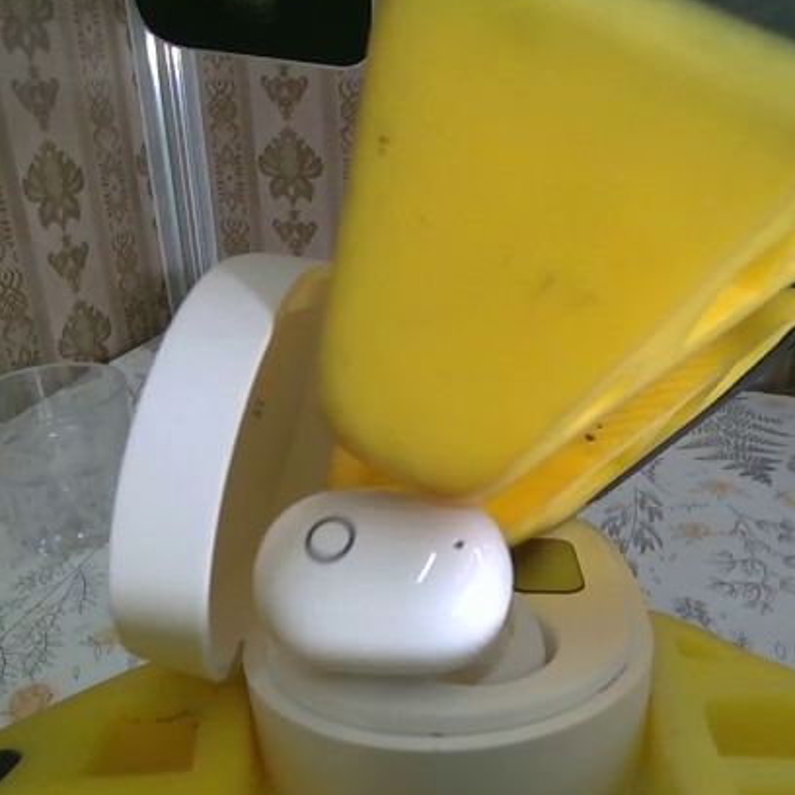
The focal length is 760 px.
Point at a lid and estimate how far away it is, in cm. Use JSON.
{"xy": [230, 441], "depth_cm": 5.5}
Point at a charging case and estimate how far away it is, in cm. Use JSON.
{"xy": [460, 760], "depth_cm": 5.6}
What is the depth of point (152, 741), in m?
0.065
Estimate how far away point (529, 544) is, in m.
0.083
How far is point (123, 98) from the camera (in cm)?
69.5
